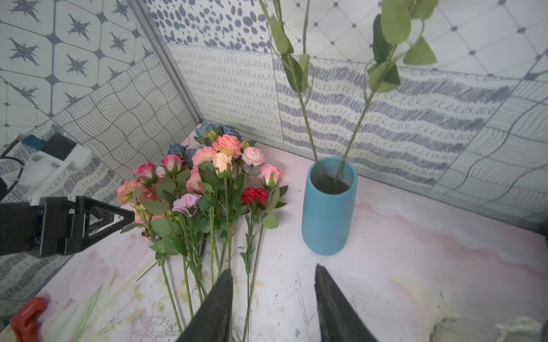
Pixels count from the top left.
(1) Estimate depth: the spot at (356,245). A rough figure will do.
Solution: The camera is 43 centimeters from the spot at (356,245).
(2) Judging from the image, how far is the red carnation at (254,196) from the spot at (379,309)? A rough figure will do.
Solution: That's roughly 32 centimeters.
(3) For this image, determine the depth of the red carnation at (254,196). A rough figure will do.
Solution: 47 centimeters from the camera.
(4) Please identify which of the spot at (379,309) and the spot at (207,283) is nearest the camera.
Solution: It's the spot at (379,309).
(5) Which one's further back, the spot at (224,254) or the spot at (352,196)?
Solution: The farther one is the spot at (224,254).
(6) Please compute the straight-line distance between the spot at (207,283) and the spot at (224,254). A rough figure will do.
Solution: Around 6 centimeters, point to point.
